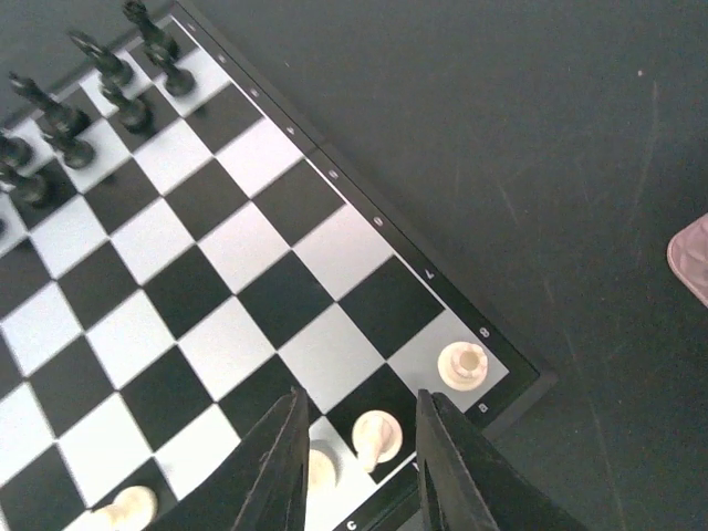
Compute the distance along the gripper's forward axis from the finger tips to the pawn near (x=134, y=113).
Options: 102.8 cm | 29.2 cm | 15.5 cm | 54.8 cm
15.5 cm
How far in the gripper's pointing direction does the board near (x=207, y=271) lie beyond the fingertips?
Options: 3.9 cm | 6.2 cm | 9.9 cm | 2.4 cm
9.9 cm
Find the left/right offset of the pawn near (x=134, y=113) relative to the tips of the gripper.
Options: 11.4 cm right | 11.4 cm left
11.4 cm left
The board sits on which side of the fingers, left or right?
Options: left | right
left
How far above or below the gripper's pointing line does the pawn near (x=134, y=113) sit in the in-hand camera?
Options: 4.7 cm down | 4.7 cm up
4.7 cm up
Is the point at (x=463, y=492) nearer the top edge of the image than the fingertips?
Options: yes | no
no
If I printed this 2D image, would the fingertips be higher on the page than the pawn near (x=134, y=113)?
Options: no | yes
no
